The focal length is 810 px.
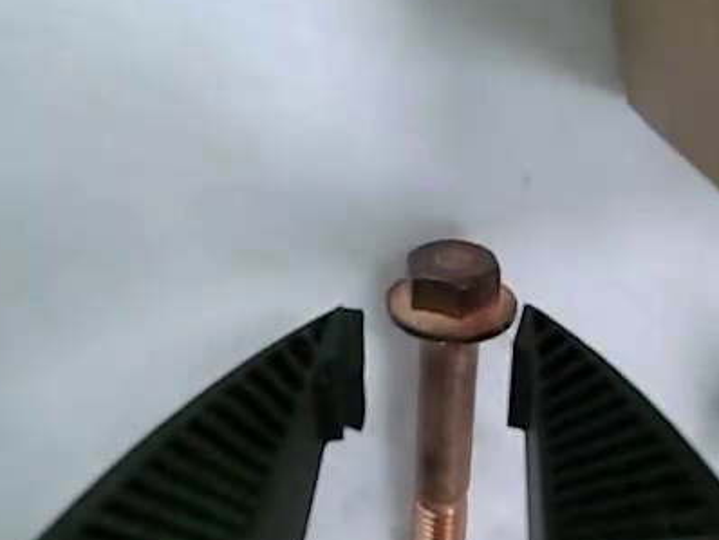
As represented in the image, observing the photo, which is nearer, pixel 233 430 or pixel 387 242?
pixel 233 430

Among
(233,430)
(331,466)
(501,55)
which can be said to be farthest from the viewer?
(331,466)

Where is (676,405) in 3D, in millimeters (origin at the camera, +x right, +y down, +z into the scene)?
(58, 25, 148)

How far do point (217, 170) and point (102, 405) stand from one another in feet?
0.17

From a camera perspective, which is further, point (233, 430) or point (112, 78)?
point (112, 78)

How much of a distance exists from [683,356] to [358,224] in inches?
2.47

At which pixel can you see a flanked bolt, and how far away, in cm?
(445,446), 13.5 cm

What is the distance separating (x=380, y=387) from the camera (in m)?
0.15

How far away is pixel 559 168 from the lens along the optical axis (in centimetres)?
13.3

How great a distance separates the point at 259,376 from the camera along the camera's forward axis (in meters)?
0.11

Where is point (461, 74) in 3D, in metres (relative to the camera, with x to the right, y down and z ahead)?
(0.016, -0.031, 0.128)

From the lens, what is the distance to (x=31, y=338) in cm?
15.1

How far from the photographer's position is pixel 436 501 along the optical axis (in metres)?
0.15

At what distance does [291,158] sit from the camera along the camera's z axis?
0.444 ft

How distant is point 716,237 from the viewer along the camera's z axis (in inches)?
5.34

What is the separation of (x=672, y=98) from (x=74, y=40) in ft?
0.30

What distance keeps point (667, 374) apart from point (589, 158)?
43 mm

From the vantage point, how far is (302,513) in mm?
110
